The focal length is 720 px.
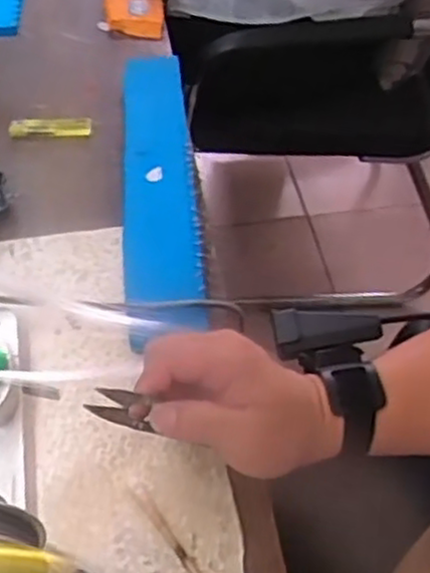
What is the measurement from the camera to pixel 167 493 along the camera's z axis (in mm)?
485

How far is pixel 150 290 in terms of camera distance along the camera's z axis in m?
0.58

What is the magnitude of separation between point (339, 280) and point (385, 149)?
0.50 m

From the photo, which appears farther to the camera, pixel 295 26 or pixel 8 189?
pixel 295 26

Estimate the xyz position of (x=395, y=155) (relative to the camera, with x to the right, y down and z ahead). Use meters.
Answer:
(0.275, -0.203, 1.111)

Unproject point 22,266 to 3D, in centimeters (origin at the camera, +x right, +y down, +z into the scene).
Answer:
(-16.0, -1.7, 58.7)

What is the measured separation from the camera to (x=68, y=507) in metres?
0.48

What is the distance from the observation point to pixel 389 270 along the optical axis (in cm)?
155.7

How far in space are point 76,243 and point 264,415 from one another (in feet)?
0.80

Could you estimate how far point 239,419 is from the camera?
43.2 centimetres

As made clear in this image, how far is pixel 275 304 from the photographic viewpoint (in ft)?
4.52

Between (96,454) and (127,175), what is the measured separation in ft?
0.86

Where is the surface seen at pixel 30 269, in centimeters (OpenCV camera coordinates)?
(-15.3, -1.4, 58.6)

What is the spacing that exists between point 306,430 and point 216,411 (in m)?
0.06

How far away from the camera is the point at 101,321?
54.5cm

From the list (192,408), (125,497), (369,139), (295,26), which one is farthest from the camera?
(369,139)

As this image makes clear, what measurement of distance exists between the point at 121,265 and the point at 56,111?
0.21m

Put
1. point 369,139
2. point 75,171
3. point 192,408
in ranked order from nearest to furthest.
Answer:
point 192,408
point 75,171
point 369,139

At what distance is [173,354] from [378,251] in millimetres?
1176

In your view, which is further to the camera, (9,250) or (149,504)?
(9,250)

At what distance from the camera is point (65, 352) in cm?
54.6

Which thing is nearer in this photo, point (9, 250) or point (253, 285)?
point (9, 250)

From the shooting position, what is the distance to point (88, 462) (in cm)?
49.2
